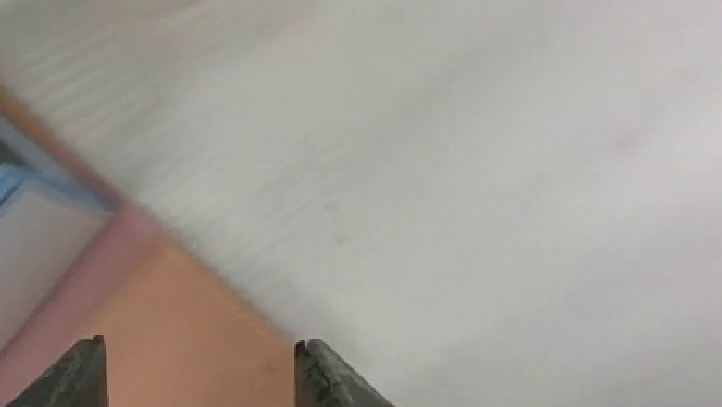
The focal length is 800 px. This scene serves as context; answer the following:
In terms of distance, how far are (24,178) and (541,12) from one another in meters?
0.141

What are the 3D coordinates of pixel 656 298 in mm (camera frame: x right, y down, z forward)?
(75, 26, 225)

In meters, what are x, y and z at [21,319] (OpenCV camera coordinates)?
(-0.093, 0.031, 0.206)

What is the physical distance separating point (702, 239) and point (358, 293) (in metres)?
0.090

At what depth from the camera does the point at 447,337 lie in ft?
0.724

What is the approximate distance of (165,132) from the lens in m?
0.217

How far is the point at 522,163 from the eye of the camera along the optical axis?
224 millimetres

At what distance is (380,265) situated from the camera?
0.220 m

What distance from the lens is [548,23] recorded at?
0.227 m

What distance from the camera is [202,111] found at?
218 millimetres

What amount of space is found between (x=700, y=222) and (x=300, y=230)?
103 millimetres

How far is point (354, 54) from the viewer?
222mm

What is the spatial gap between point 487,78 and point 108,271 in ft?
0.376

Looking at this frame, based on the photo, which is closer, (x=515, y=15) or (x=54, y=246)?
(x=54, y=246)

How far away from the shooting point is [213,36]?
219 millimetres

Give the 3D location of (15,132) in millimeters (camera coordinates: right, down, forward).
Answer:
(-96, -20, 212)

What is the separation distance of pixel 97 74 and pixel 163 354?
80 millimetres

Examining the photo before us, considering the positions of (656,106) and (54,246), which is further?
(656,106)

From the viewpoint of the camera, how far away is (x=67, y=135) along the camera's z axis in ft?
0.705

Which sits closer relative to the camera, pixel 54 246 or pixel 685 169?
pixel 54 246

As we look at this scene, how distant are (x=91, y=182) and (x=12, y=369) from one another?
58 mm
